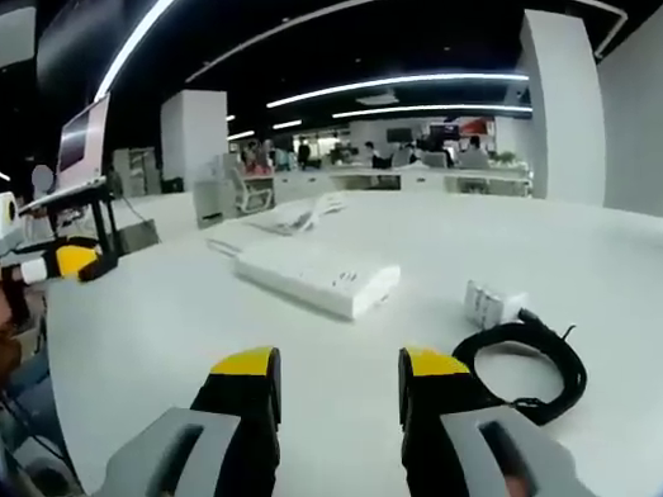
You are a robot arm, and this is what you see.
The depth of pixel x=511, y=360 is 17.4 centimetres.
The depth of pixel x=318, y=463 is 11.9 centimetres.
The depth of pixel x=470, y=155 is 344.8 centimetres.
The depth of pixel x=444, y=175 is 243.9 centimetres.
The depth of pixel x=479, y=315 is 22.8 centimetres.
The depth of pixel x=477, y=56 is 283.5 centimetres.
